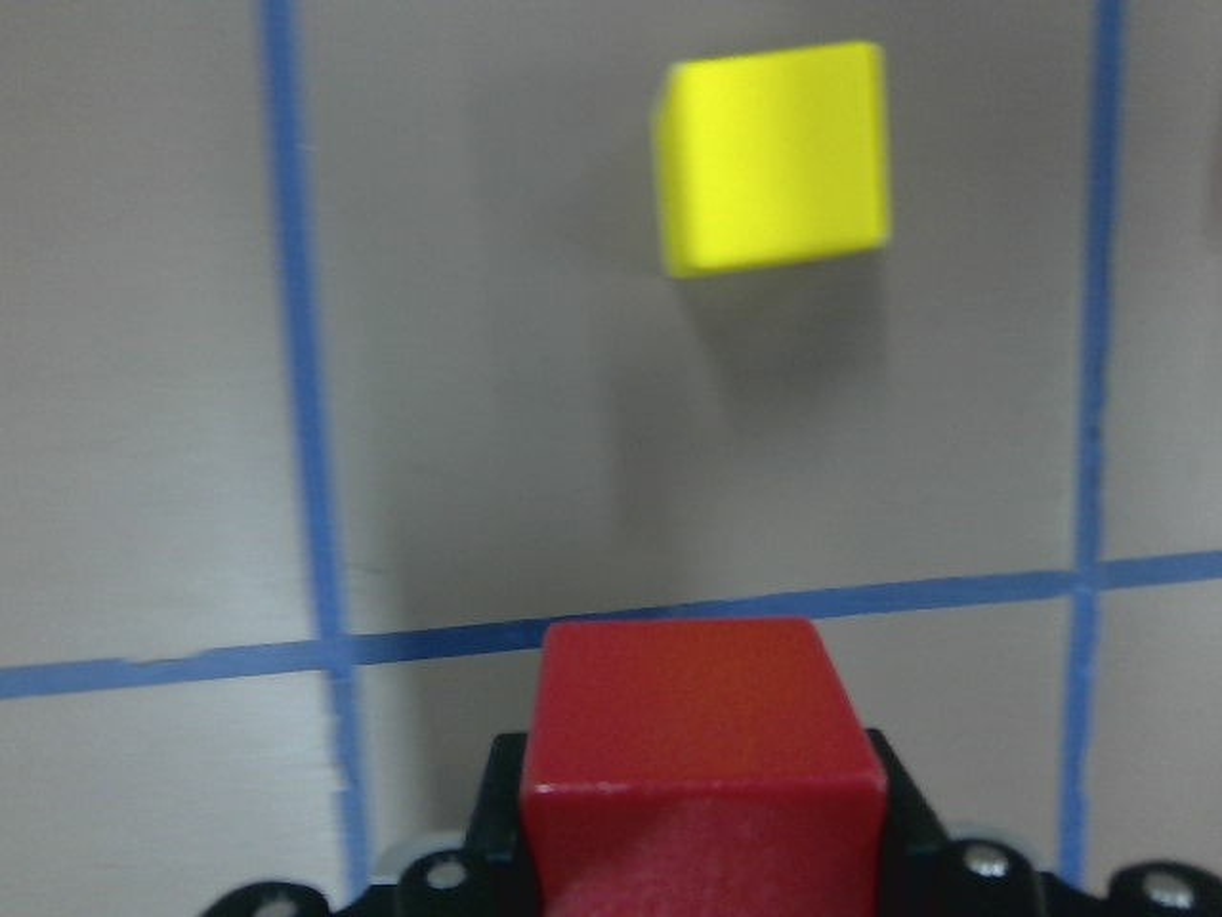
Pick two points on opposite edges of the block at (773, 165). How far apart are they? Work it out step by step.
Real span ≈ 5.0 cm
Edges: (762, 54), (784, 263)
Span in pixels = sqrt((784 - 762)^2 + (263 - 54)^2) = 210 px
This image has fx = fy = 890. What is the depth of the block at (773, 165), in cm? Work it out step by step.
Depth = focal length * real span / span in pixels = 890 * 5.0 / 210 = 21.2 cm
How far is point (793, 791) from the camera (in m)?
0.123
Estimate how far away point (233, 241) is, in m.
0.257
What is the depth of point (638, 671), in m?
0.150
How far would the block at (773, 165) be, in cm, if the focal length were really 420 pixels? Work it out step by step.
Depth = focal length * real span / span in pixels = 420 * 5.0 / 210 = 10.0 cm
